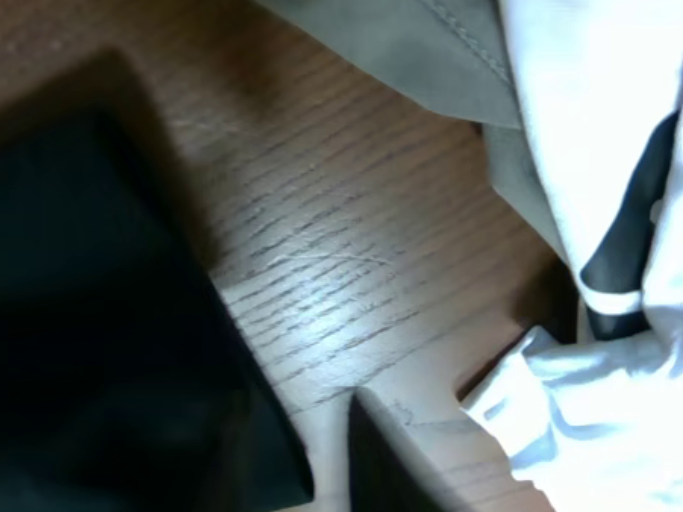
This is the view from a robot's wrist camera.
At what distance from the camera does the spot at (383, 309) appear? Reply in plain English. Around 16.4 cm.
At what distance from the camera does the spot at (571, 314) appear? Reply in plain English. Around 18.1 cm.
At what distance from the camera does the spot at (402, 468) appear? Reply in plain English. Around 6.5 cm.
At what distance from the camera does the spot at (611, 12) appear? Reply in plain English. Around 9.1 cm.
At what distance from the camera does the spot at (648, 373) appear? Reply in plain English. Around 14.0 cm.
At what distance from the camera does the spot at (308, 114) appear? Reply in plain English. Around 12.6 cm.
